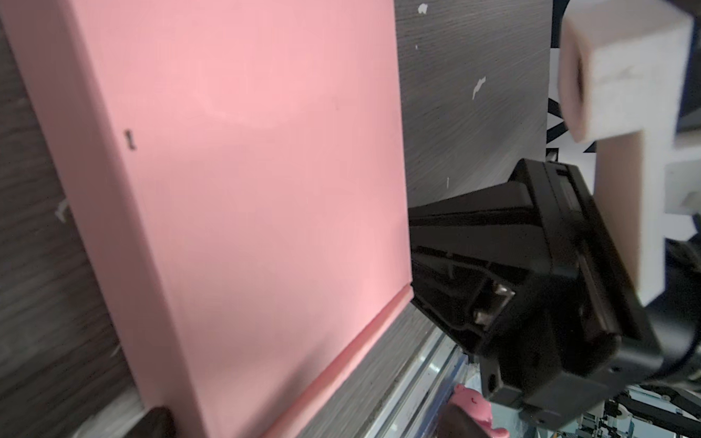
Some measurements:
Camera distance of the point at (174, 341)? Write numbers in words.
Seven centimetres
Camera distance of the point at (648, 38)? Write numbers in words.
Ten centimetres
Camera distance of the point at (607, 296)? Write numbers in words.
Fourteen centimetres
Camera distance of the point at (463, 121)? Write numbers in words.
Thirty centimetres
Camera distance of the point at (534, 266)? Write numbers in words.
Fourteen centimetres
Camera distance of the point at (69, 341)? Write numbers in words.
Eight centimetres
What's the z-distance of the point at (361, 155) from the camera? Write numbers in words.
Twelve centimetres
